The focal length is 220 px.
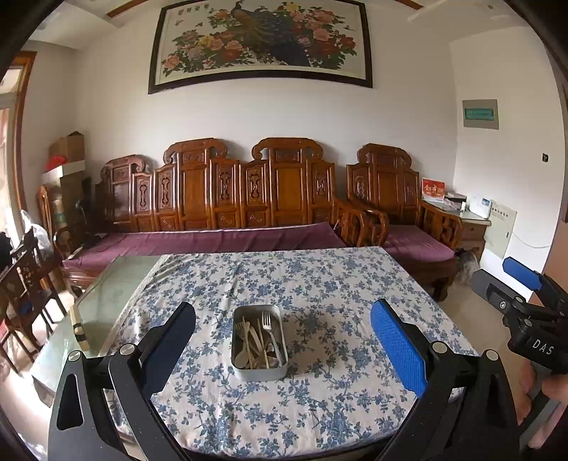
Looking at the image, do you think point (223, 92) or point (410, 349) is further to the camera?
point (223, 92)

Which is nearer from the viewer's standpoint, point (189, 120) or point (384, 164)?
point (189, 120)

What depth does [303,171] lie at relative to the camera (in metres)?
1.53

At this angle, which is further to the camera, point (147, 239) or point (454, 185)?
point (454, 185)

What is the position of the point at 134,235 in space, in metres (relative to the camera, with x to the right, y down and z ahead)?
(-1.178, -0.048, 1.434)

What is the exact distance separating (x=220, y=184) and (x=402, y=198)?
4.788ft

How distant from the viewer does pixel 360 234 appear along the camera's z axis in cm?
110.6

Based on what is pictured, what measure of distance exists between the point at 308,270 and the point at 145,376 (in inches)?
31.40

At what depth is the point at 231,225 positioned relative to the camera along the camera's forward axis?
157.8 centimetres

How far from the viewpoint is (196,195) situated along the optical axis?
59.59 inches

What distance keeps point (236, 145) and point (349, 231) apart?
1.01 meters

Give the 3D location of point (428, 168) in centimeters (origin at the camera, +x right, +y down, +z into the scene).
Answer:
(135.6, -67.7, 163.5)

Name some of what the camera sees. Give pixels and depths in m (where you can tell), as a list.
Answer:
- metal tin (258,342): 0.488 m
- metal fork (267,321): 0.565 m
- framed peacock painting (263,39)
- worktop (320,284): 0.753 m
- carved wooden sofa (231,199): 1.539 m

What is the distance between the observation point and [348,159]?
158.7 cm

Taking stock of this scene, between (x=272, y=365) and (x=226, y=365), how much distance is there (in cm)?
11.4

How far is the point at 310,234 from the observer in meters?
1.42

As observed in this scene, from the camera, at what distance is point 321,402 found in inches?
14.05

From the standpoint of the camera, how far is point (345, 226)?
4.365ft
